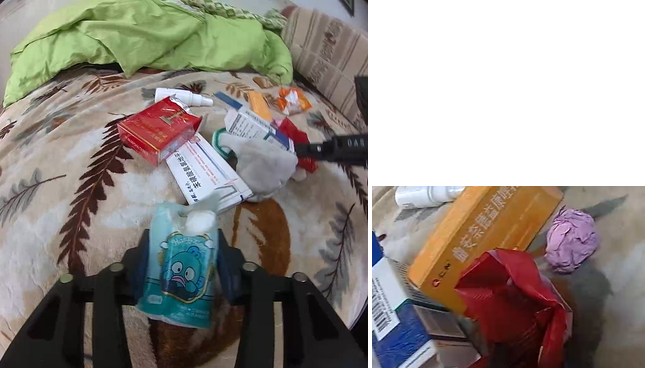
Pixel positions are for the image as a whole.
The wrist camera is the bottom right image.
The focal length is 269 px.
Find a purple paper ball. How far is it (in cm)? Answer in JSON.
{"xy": [571, 239], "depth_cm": 13.8}
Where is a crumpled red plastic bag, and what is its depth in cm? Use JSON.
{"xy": [519, 314], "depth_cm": 11.3}
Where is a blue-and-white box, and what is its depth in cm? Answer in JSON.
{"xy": [384, 309], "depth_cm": 13.2}
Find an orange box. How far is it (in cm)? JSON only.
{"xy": [489, 222], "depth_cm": 14.8}
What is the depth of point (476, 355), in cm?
14.5
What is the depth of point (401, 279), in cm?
14.1
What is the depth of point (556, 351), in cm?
10.4
